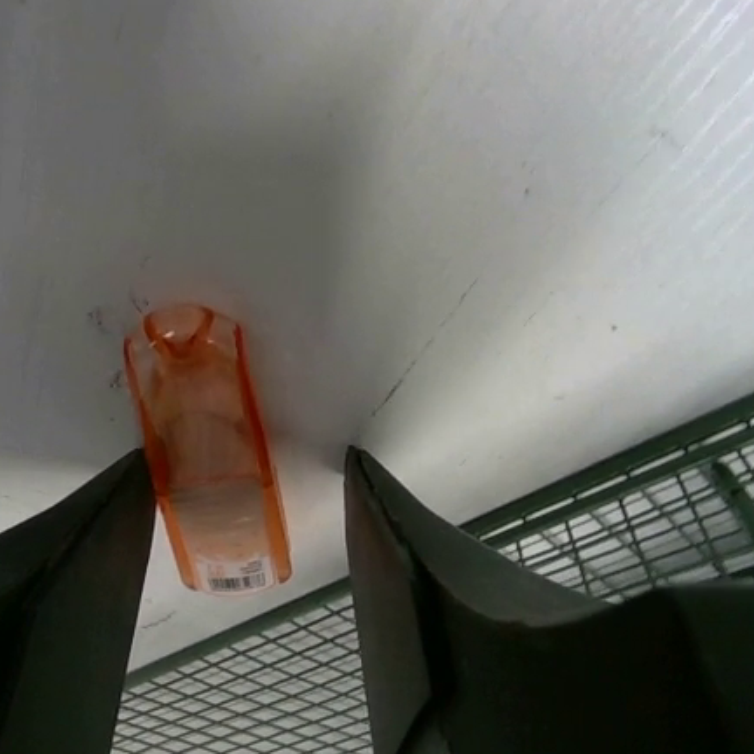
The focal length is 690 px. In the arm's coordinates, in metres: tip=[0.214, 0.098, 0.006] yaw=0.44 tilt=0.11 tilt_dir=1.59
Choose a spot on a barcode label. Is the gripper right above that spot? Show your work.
Barcode label: pixel (238, 576)
Spot straight below the gripper: (249, 461)
Gap right in the image ≈ -0.003 m
Gap up in the image ≈ -0.011 m
Image right, in the arm's axes = (cos(yaw), sin(yaw)) = (cos(0.44), sin(0.44)) = (0.905, 0.426)
Image up, in the arm's axes = (-sin(yaw), cos(yaw)) = (-0.426, 0.905)
Move = gap right × image right + gap up × image up = -0.003 × (0.905, 0.426) + (-0.011) × (-0.426, 0.905) = (0.002, -0.011) m
Goal = tip + move = (0.214, 0.098) + (0.002, -0.011) = (0.216, 0.087) m
Length of the move = √(0.002² + (-0.011)²) = 0.011 m
Lined up (within 0.02 m)? 0.011 < 0.02, so yes
